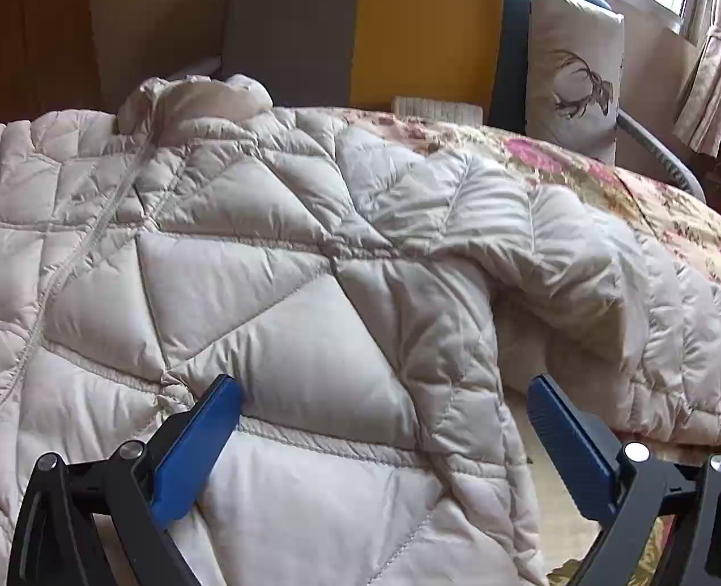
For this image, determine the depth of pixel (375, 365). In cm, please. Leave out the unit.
11.9
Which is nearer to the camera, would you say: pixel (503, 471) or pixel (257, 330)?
pixel (503, 471)
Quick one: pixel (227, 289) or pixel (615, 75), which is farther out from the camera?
pixel (615, 75)
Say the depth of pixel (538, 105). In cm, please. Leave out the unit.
69.6
